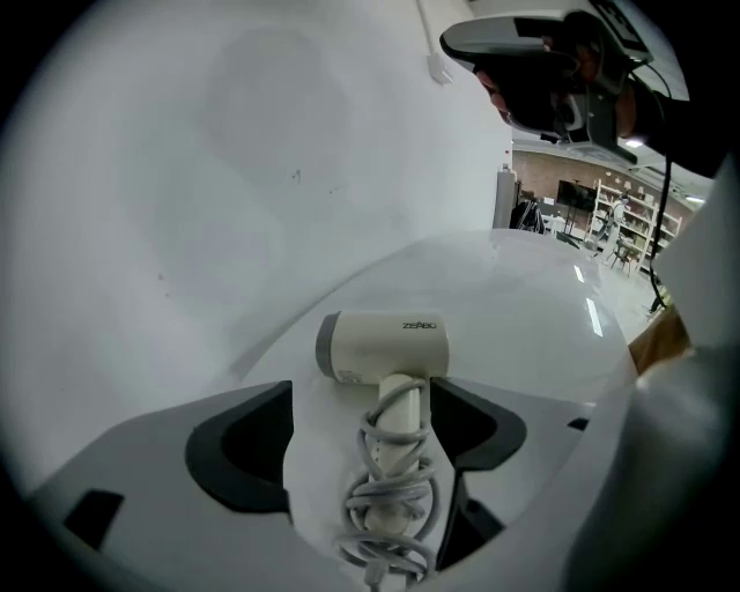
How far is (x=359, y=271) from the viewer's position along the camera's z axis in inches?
17.07

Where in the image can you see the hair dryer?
[383, 347]

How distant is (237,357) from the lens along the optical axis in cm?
27.4

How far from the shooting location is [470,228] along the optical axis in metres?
0.746

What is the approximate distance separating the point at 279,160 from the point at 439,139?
20.27 inches

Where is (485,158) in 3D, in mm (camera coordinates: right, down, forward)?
(615, -734, 684)

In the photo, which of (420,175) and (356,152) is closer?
(356,152)

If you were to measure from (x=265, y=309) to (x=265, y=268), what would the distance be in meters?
0.077

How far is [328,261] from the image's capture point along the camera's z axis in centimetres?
36.9

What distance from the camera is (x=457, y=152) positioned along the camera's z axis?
1.680 ft

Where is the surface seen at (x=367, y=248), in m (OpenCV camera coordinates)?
(-0.006, -0.121, 0.427)

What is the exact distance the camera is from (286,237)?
28.4cm

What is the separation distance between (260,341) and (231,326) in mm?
65

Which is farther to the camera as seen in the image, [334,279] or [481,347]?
[334,279]

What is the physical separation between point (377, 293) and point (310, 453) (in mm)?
289

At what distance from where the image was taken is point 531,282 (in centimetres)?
32.9

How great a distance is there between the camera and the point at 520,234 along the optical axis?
590 millimetres
